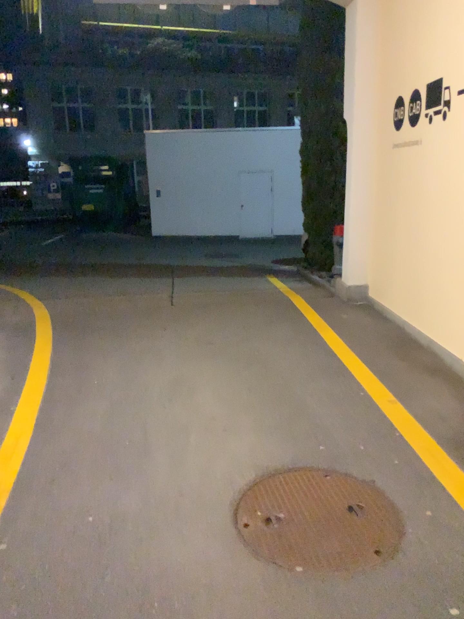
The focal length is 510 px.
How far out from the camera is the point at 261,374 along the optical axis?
13.0ft

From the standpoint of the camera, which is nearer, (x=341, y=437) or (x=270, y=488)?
(x=270, y=488)

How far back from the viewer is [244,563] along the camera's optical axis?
2.02m

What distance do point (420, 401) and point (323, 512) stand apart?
4.64 feet

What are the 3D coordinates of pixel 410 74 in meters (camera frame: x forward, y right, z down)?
(4.55, 1.60, -2.03)

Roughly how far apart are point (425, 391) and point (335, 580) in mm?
1968

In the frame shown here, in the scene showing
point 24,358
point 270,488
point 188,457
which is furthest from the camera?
point 24,358

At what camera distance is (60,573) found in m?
1.99

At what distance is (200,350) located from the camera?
4512 millimetres

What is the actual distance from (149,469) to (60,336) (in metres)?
2.61

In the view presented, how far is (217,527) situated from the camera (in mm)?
2240

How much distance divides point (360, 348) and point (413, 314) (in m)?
0.68

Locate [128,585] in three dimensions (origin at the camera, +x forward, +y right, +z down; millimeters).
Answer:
(1923, -388, 1064)

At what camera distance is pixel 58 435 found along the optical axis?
3.08 meters

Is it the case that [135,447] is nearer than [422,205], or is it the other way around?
[135,447]

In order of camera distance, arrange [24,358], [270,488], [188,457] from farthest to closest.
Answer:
[24,358] > [188,457] > [270,488]

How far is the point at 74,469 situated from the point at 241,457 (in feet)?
2.94

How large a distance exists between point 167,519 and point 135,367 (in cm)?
197

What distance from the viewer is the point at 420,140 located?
14.6 feet

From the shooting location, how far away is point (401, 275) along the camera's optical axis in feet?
16.1

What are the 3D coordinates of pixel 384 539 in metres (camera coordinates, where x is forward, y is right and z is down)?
(2.14, 0.64, 0.99)

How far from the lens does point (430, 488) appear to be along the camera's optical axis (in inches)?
97.5
